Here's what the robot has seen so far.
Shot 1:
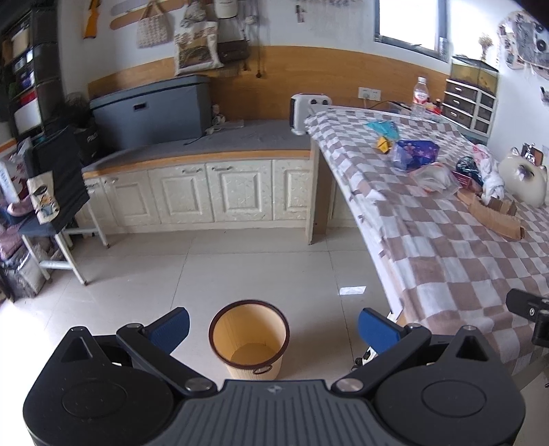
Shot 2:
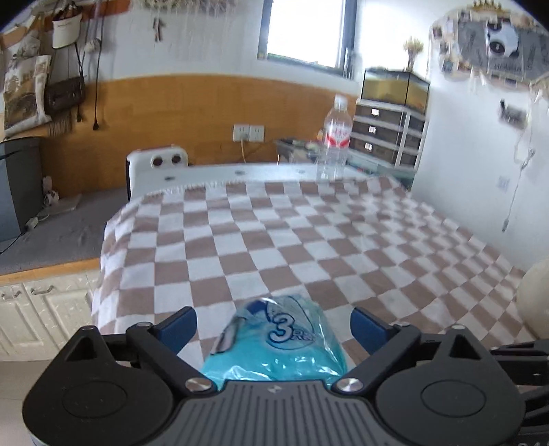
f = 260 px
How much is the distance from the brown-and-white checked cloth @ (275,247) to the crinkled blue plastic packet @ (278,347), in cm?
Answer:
Best guess: 21.6 cm.
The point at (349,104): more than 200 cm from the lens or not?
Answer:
no
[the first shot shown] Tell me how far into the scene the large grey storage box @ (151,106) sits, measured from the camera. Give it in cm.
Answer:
That's 115.8 cm.
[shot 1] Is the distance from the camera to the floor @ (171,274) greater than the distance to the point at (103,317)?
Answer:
yes
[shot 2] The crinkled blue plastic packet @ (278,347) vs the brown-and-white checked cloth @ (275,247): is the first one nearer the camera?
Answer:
yes
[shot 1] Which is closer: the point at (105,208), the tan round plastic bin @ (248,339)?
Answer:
The tan round plastic bin @ (248,339), by the look of it.
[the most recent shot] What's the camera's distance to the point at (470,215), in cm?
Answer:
Close to 87.3 cm.
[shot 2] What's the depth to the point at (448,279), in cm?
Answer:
Roughly 30.2 cm from the viewpoint.
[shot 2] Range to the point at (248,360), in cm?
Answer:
It's roughly 11.3 cm from the lens.
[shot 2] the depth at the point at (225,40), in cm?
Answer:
91.0 cm from the camera.
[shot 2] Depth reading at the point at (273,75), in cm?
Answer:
I'd estimate 110.6 cm.
